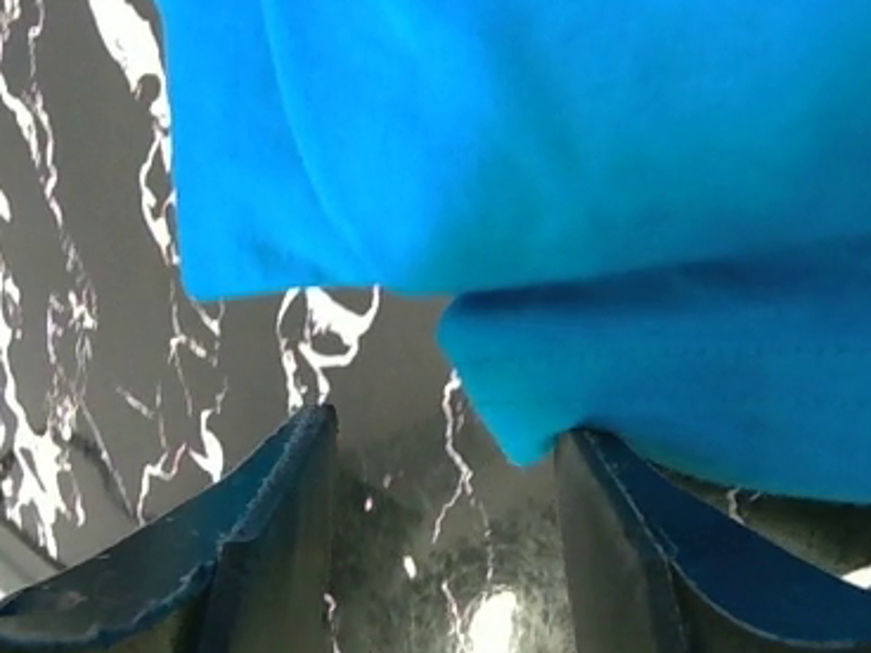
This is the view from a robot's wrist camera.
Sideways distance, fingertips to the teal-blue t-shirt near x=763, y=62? right: 3.7 centimetres
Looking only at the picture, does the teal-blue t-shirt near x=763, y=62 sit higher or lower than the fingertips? higher
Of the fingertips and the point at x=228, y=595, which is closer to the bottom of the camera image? the point at x=228, y=595
